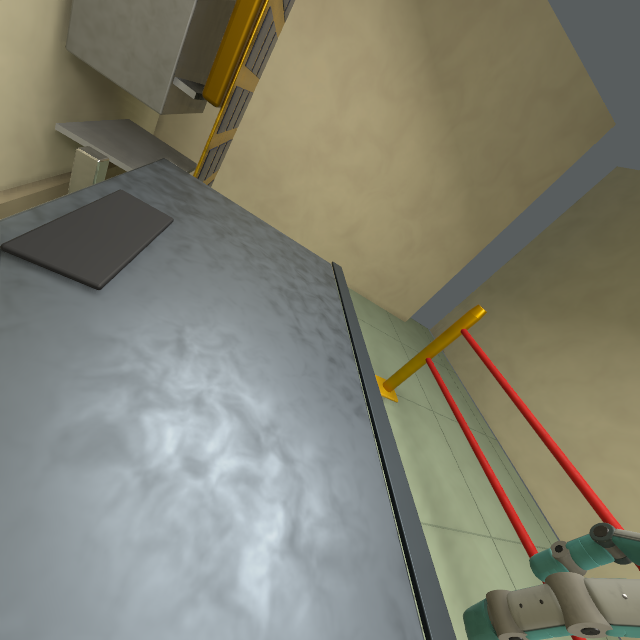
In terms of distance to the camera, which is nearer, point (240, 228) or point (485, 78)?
point (240, 228)

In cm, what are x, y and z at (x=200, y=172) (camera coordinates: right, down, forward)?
(-61.5, -75.9, 143.8)

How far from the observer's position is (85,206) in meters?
0.601

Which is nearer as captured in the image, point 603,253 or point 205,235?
point 205,235

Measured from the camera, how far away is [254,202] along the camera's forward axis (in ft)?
9.960

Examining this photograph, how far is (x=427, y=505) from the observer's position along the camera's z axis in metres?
1.752

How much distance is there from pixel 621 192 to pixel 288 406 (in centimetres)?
472.0

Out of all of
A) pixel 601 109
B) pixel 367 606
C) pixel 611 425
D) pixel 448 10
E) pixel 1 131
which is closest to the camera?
pixel 367 606

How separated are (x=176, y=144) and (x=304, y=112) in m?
1.254

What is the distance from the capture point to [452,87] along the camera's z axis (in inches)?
101.29

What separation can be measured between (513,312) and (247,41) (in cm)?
393.4

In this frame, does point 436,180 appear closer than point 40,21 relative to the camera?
No

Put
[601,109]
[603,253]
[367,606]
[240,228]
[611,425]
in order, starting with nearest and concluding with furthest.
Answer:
1. [367,606]
2. [240,228]
3. [611,425]
4. [601,109]
5. [603,253]

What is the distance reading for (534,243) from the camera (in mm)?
3844

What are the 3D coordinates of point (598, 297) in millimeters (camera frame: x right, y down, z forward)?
(2955, -239, 2966)

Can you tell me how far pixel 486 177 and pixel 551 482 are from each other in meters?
3.147

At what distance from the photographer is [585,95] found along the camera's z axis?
268.8cm

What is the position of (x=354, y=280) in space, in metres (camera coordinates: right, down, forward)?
(0.458, -0.525, 3.715)

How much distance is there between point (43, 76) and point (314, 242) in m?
2.421

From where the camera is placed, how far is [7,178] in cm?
132.5

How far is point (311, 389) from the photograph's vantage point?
64.5 cm

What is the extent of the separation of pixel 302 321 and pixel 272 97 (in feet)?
8.674

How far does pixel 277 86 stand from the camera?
2.473 metres
